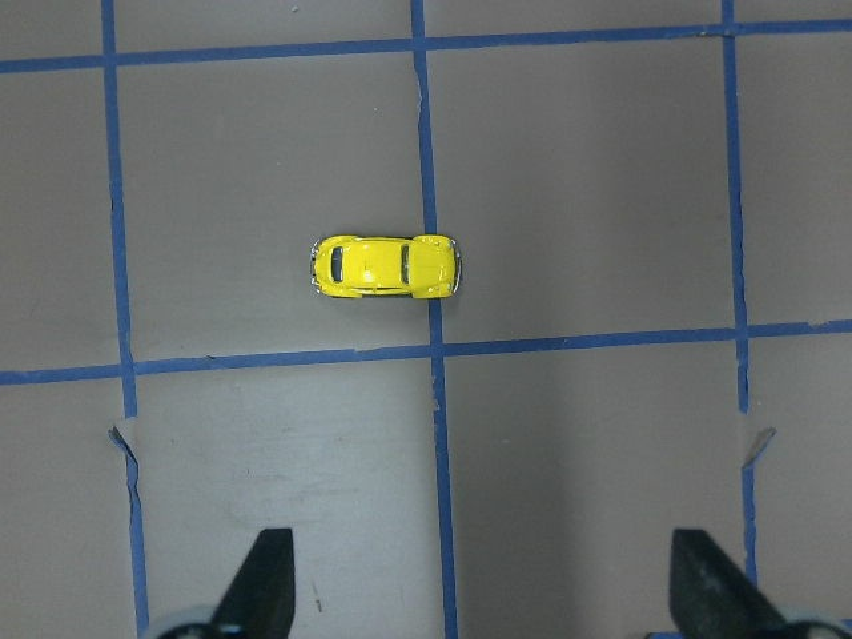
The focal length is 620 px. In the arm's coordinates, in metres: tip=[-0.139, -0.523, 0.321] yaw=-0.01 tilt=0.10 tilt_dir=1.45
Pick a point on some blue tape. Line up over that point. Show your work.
Blue tape: at (427, 160)
Spot straight below the gripper: (441, 394)
Offset right in the picture ≈ -0.009 m
Offset up in the picture ≈ 0.182 m
Picture right, in the arm's axes = (cos(yaw), sin(yaw)) = (cos(-0.01), sin(-0.01)) = (1.000, -0.010)
Picture up, in the arm's axes = (-sin(yaw), cos(yaw)) = (0.010, 1.000)
Move = offset right · picture right + offset up · picture up = -0.009 · (1.000, -0.010) + 0.182 · (0.010, 1.000) = (-0.007, 0.182) m
Goal = tip + move = (-0.139, -0.523) + (-0.007, 0.182) = (-0.146, -0.341) m
Length of the move = √((-0.007)² + 0.182²) = 0.182 m
Lined up to begin with (within 0.02 m)? 0.182 ≥ 0.02, so no
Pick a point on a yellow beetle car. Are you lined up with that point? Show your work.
Yellow beetle car: at (386, 266)
Spot straight below the gripper: (441, 394)
Offset right in the picture ≈ -0.040 m
Offset up in the picture ≈ 0.097 m
Picture right, in the arm's axes = (cos(yaw), sin(yaw)) = (cos(-0.01), sin(-0.01)) = (1.000, -0.010)
Picture up, in the arm's axes = (-sin(yaw), cos(yaw)) = (0.010, 1.000)
Move = offset right · picture right + offset up · picture up = -0.040 · (1.000, -0.010) + 0.097 · (0.010, 1.000) = (-0.039, 0.097) m
Goal = tip + move = (-0.139, -0.523) + (-0.039, 0.097) = (-0.178, -0.426) m
Length of the move = √((-0.039)² + 0.097²) = 0.105 m
Lined up (within 0.02 m)? 0.105 ≥ 0.02, so no
